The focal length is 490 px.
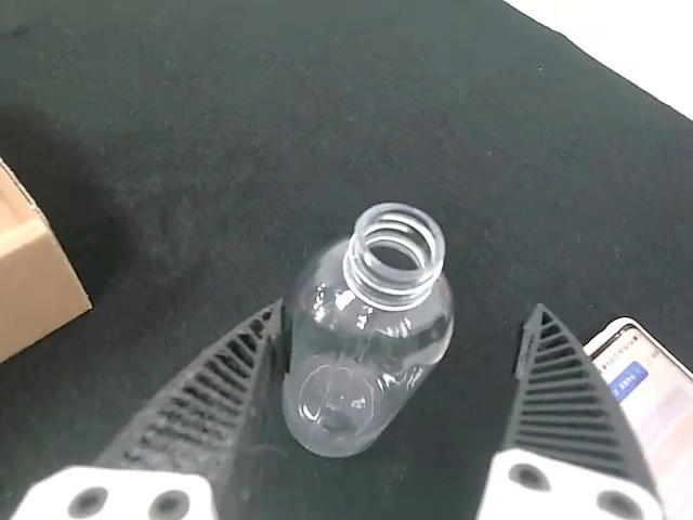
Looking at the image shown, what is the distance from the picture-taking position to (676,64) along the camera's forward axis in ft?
1.099

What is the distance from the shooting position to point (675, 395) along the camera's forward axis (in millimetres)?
203

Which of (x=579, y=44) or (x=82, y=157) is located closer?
(x=82, y=157)

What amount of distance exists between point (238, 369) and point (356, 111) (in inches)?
8.04

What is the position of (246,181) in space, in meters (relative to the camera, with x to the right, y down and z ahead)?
(-0.046, -0.036, 0.242)

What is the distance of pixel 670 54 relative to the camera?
0.338 meters

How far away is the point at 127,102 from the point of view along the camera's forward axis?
0.866 ft

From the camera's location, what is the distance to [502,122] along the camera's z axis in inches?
11.25

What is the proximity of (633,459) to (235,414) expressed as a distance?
0.231ft

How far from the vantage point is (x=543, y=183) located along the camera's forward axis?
0.262 m

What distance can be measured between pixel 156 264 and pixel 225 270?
29 millimetres

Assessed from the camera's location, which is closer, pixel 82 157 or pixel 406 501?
pixel 406 501

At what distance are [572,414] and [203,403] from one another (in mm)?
70

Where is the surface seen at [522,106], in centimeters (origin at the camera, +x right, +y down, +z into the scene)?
(10.9, -8.9, 29.6)

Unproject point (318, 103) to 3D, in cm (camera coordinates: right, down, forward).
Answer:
(-1.2, -8.6, 28.0)

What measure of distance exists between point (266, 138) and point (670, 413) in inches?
8.76

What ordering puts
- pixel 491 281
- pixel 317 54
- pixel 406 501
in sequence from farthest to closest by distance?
pixel 317 54, pixel 491 281, pixel 406 501

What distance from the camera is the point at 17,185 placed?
0.533 ft

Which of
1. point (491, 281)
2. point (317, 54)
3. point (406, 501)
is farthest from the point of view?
point (317, 54)

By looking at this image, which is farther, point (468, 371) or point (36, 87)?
point (36, 87)

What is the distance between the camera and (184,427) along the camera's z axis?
0.303 ft

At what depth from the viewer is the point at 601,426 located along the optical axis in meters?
0.087

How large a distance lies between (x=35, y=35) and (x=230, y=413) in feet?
0.961
